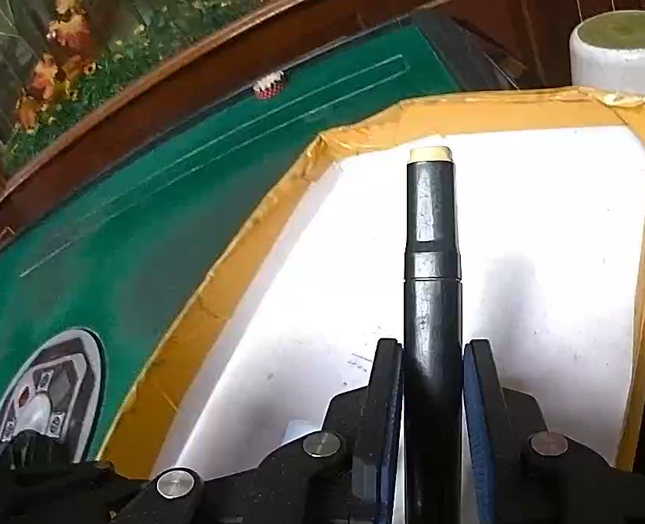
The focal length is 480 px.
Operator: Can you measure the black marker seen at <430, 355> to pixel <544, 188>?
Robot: 115 mm.
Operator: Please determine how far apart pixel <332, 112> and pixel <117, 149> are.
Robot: 1135 mm.
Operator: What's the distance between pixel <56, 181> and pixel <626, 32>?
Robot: 1657 mm.
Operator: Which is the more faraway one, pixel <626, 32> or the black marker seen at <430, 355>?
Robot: Pixel <626, 32>.
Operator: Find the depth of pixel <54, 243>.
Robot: 579 mm.
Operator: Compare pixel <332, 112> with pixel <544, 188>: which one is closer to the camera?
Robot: Pixel <544, 188>.
